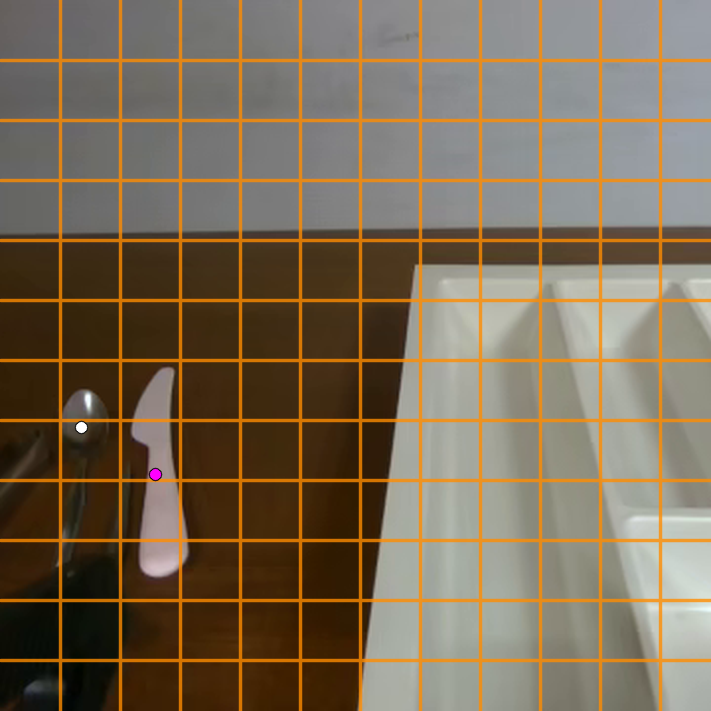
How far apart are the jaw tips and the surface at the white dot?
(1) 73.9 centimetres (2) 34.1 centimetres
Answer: 2
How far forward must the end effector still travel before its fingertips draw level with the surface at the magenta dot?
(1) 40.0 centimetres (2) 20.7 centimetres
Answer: 2
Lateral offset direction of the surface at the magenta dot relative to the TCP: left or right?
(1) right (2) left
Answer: 2
